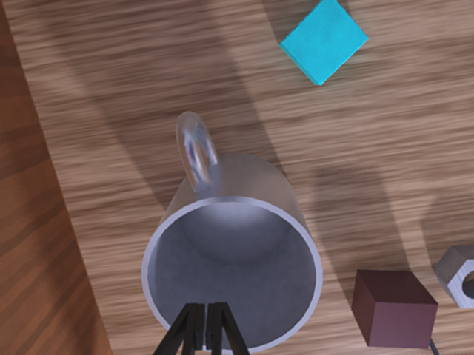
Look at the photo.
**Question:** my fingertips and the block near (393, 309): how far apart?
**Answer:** I estimate 163 millimeters.

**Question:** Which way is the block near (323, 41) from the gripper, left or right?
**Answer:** Looks like right.

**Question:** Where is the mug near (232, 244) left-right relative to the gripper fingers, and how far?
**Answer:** About 9 millimeters to the right.

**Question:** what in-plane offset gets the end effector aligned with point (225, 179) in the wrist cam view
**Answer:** 5 millimeters to the right and 23 millimeters up, then it's aligned.

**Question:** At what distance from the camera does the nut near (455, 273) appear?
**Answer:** 244 millimeters or so.

